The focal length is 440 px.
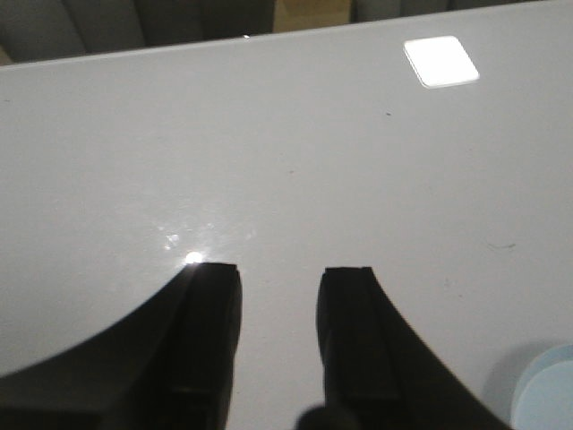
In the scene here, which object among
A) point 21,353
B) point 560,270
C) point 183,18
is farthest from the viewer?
point 183,18

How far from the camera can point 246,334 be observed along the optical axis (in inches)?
17.06

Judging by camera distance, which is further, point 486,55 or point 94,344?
point 486,55

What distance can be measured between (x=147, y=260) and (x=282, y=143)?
221 millimetres

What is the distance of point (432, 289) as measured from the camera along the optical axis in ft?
1.529

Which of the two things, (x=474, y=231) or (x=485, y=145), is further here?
(x=485, y=145)

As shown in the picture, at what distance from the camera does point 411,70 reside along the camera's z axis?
25.90 inches

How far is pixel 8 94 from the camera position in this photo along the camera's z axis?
0.596 metres

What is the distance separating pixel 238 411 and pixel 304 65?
469mm

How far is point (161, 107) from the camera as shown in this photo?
596 millimetres

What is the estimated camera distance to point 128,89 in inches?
24.08

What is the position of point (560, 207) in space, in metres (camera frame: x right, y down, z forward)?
(0.326, 0.015, 0.530)

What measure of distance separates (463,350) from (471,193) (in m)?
0.194

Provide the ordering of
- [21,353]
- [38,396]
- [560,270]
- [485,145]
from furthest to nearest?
[485,145]
[560,270]
[21,353]
[38,396]

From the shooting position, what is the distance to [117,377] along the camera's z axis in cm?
6.6

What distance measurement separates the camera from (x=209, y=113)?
59.4 cm

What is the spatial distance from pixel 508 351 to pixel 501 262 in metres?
0.097

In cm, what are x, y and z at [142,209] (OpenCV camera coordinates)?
(-16.7, 1.6, 50.8)

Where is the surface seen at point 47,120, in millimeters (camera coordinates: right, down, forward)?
(-311, -97, 574)

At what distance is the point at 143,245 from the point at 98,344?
42.7 cm

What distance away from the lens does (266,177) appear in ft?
1.769

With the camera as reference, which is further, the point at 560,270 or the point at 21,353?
the point at 560,270

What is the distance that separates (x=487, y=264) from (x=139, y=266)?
14.84 inches
